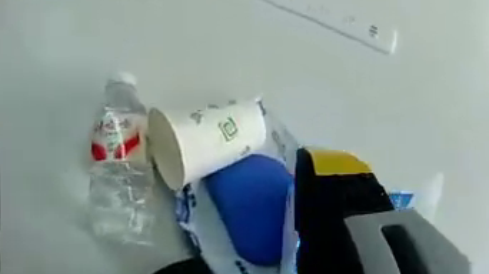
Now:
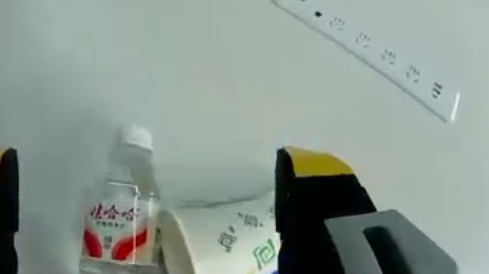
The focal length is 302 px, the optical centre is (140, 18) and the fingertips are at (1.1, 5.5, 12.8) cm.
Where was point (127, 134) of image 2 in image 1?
[114, 77]
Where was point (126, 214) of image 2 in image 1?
[122, 124]
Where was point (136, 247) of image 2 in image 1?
[132, 147]
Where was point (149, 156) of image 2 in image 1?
[133, 91]
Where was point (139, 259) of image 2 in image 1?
[136, 157]
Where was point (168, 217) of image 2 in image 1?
[154, 113]
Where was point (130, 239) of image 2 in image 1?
[127, 141]
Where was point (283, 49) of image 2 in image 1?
[233, 14]
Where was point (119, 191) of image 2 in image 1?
[114, 112]
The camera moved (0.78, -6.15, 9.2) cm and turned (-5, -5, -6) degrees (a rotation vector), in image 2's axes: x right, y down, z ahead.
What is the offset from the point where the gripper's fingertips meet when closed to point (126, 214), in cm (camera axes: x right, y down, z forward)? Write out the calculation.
Same point in image 1: (122, 124)
Lens distortion: too large to triangulate
Depth by eye ≈ 17.2 cm
Right of the camera ≈ -0.9 cm
Down from the camera ≈ 13.2 cm
From the fingertips = (right, down, depth) − fingertips = (-0.9, 13.2, 17.2) − (1.1, 5.5, 12.8) = (-2.0, 7.7, 4.4) cm
If I closed now, would that point be between the fingertips? no
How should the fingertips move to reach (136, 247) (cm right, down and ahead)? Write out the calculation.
Same point in image 1: (132, 147)
Lens distortion: too large to triangulate
Depth by eye ≈ 15.5 cm
Right of the camera ≈ -0.2 cm
Down from the camera ≈ 14.9 cm
From the fingertips = (right, down, depth) − fingertips = (-0.2, 14.9, 15.5) − (1.1, 5.5, 12.8) = (-1.3, 9.4, 2.7) cm
If I closed now, would that point be between the fingertips? no
